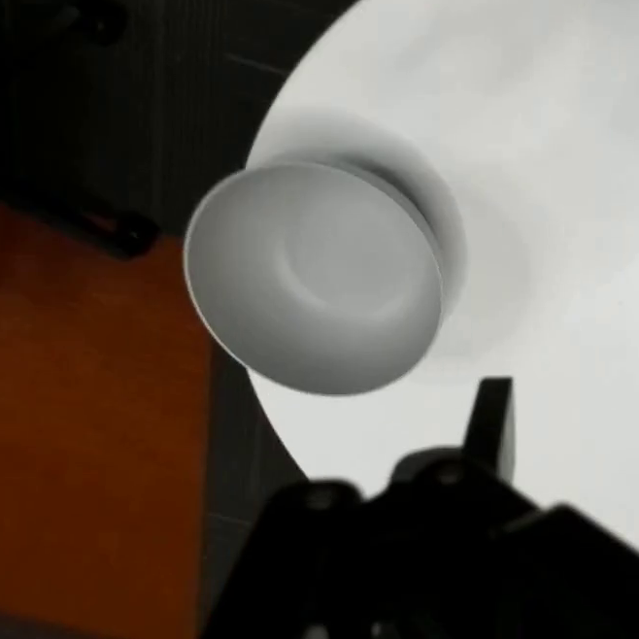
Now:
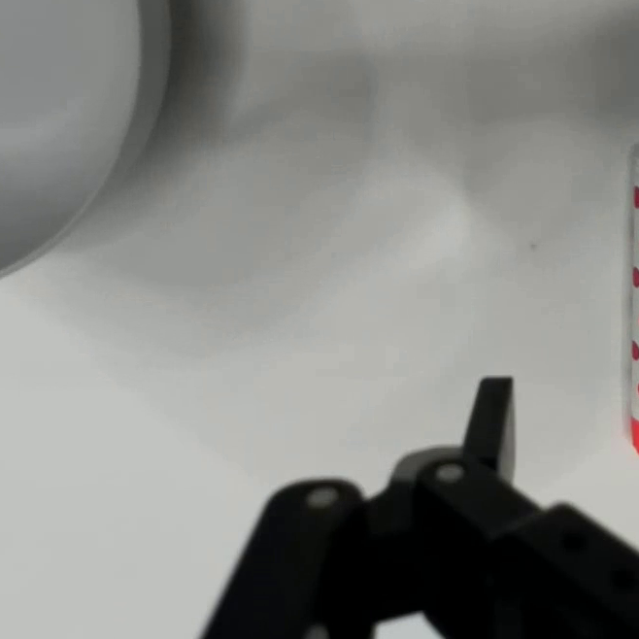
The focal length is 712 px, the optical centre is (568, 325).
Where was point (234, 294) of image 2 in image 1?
[482, 355]
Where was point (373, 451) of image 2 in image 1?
[563, 418]
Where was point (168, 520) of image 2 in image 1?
hidden
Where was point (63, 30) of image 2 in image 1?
[393, 260]
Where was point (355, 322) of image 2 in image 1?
[541, 357]
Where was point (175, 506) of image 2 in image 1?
hidden
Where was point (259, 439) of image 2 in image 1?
hidden
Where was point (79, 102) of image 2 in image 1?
[403, 288]
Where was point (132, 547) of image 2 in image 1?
hidden
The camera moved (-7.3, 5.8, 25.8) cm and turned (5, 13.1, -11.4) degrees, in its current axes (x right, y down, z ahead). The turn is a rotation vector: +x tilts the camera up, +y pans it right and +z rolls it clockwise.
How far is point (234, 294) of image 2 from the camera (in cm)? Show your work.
Same point in image 1: (482, 355)
Lens distortion: small
Corrected for the turn = (482, 355) rotated by (-5, -13.1, 11.4) degrees = (298, 385)
Disparity in y = 385 − 294 = 91 px
Pixels from centre = 385 − 325 = 60 px
Depth = (focal length × move down − pixels from centre × move ahead) / disparity = (712 × 5.8 − 60 × 25.8) / 91 = (4129.6 − 1548) / 91 = 2581.6 / 91 = 28.4 cm
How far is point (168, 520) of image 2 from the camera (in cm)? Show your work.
Same point in image 1: hidden, so can't triangulate
Depth by eye ≈ 32.6 cm
